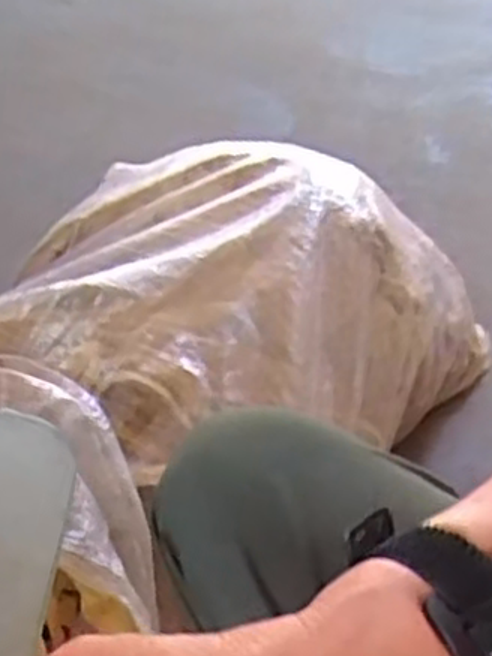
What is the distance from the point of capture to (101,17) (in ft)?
4.90

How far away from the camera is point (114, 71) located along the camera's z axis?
1465 millimetres

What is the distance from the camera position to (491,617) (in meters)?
0.28

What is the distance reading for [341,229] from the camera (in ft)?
3.11

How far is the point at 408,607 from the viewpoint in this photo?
279mm

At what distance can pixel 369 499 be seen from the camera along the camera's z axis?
45.3 cm

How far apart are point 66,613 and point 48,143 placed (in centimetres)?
77.4

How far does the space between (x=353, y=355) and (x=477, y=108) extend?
67.4cm

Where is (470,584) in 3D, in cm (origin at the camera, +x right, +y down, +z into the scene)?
(6.5, 7.5, 28.6)

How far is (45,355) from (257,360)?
7.57 inches

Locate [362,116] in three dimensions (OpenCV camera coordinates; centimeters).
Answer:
(15.5, -28.8, 141.7)

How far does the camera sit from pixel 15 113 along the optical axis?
54.80 inches

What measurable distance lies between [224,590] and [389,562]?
0.550 ft

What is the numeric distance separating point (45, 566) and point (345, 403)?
541 mm

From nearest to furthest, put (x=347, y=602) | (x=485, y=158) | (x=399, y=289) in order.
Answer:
(x=347, y=602), (x=399, y=289), (x=485, y=158)

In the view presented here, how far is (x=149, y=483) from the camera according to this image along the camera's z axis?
2.654ft

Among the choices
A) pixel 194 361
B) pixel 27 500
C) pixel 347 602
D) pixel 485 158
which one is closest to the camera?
pixel 347 602

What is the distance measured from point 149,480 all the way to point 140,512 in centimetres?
3.9

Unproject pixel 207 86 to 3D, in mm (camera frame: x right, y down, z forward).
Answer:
(-59, -342, 1447)

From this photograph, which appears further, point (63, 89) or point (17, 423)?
point (63, 89)

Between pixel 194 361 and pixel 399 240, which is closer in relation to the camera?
pixel 194 361

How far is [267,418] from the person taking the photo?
1.497ft

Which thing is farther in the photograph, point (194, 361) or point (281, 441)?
point (194, 361)
